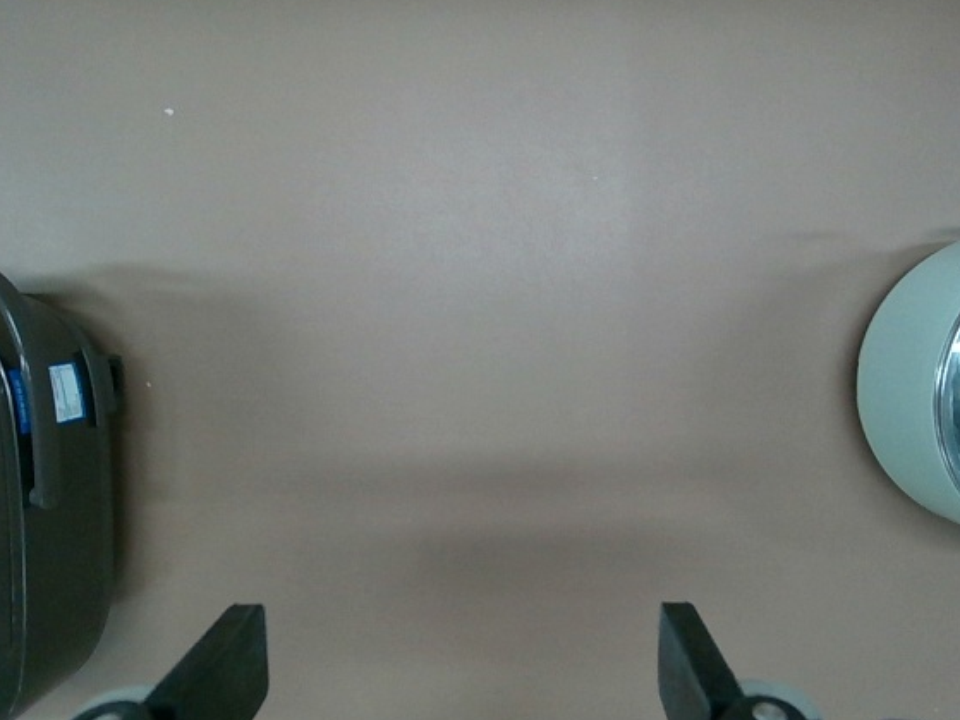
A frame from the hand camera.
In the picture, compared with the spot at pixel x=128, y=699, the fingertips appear higher.
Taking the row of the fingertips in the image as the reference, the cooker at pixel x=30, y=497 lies above it.
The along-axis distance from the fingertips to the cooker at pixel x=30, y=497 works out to 29.5 centimeters.
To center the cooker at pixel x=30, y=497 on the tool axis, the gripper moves 32.6 centimeters left and 5.6 centimeters down.
